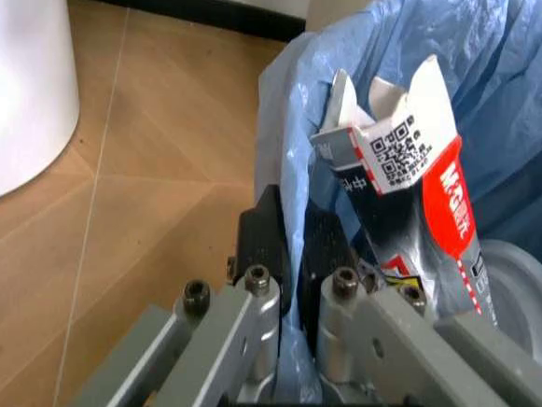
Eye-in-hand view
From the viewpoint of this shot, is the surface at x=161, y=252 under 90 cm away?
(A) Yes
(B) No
A
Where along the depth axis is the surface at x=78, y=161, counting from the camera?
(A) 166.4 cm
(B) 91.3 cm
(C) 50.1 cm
C
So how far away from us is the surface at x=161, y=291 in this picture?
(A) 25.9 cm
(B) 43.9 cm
B
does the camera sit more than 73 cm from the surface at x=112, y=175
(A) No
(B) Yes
A
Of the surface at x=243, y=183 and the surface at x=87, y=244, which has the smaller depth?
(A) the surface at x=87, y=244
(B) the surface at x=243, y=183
A
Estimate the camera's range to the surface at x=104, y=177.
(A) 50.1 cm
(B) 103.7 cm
A
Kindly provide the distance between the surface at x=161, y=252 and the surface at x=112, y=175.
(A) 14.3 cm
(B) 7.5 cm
A
